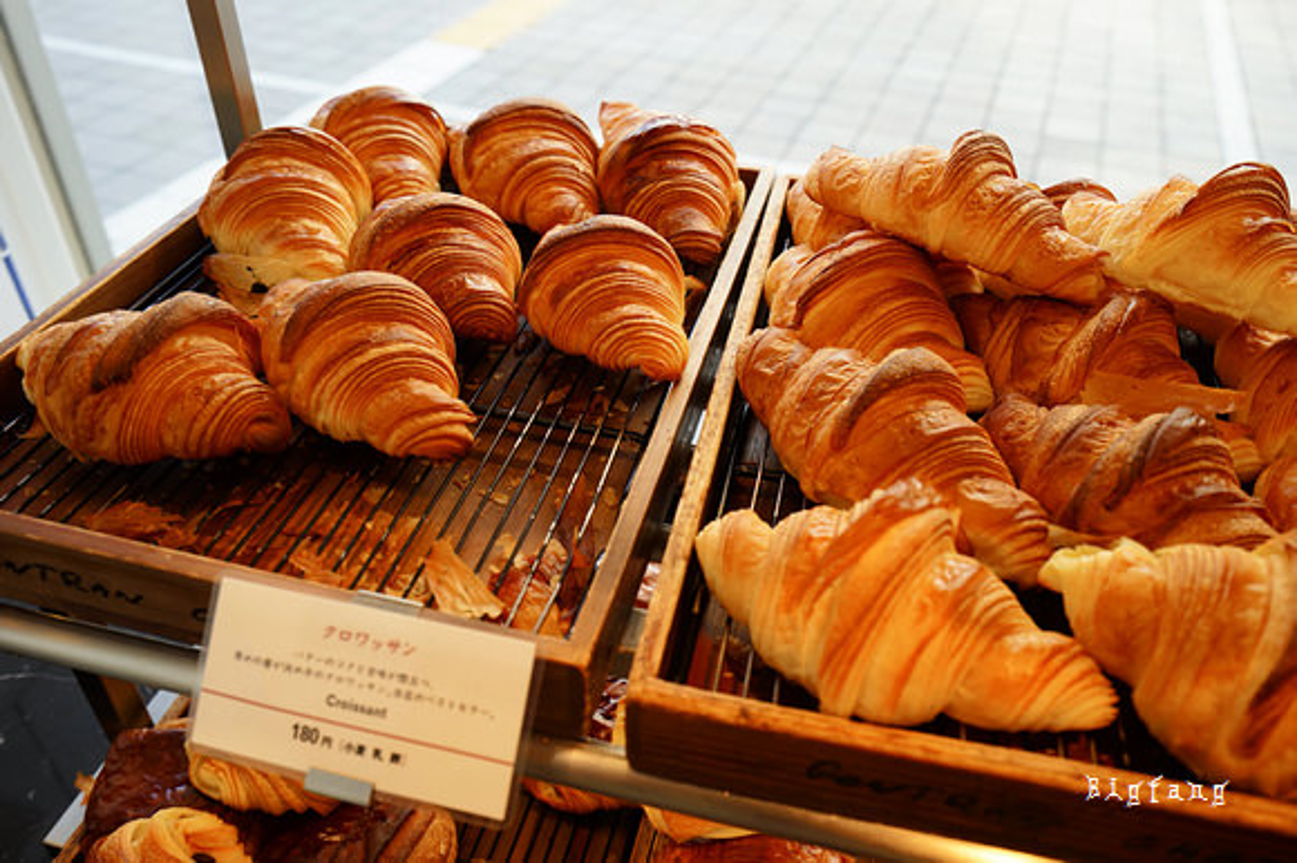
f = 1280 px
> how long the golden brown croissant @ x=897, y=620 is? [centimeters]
13.7 centimeters
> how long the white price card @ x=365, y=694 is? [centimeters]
10.0 centimeters
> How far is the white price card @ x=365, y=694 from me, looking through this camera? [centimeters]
38.8 centimeters
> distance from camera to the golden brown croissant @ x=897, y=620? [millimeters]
389 millimeters
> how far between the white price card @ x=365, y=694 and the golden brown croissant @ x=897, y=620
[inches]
6.4 inches
